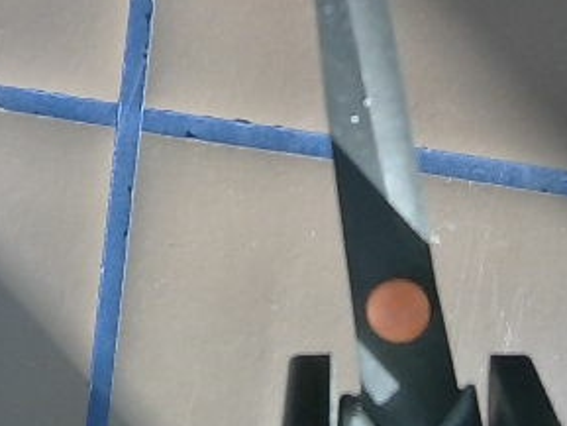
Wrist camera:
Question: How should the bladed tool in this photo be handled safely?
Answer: It should be held away from its cutting edges and kept pointed away from people.

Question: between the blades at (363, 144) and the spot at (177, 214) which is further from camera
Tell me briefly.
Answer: The more distant is the spot at (177, 214).

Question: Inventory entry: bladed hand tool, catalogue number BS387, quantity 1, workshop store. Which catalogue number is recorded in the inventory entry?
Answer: Catalogue number BS387

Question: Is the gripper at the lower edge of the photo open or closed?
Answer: The gripper appears open, as its dark fingers are spaced apart.

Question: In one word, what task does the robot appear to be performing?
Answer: Grasping

